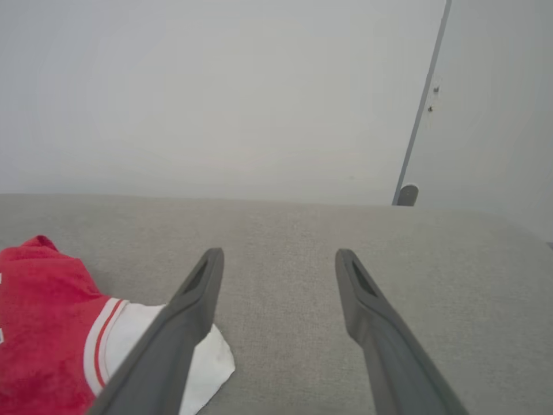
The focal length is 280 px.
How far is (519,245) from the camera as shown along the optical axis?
0.394 meters

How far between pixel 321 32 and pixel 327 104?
0.393ft

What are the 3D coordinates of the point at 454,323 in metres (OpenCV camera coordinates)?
(0.181, 0.118, 0.289)

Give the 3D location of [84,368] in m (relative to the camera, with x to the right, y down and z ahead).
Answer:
(-0.150, 0.126, 0.219)

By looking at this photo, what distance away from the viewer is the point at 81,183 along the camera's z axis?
0.705 m

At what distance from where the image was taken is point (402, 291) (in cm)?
32.1

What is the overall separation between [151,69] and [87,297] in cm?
43.4

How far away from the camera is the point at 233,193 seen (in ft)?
2.235

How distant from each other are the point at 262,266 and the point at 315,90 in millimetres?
346

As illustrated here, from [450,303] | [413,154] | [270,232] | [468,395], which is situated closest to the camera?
[468,395]

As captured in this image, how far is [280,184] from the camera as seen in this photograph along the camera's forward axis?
2.156 ft

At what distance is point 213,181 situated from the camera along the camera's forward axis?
26.37 inches

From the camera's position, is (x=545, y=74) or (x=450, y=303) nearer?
(x=450, y=303)

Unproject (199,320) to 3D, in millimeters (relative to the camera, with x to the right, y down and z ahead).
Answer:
(-23, 34, 85)

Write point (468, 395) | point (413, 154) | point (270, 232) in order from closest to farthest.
1. point (468, 395)
2. point (270, 232)
3. point (413, 154)

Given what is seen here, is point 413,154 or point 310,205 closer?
point 310,205

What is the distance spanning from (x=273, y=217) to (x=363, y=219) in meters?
0.135

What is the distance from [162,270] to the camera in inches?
13.60

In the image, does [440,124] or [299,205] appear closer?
[299,205]

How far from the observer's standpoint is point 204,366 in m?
0.231

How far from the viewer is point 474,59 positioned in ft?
1.657

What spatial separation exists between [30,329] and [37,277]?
0.144 feet

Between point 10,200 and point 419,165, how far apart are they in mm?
838
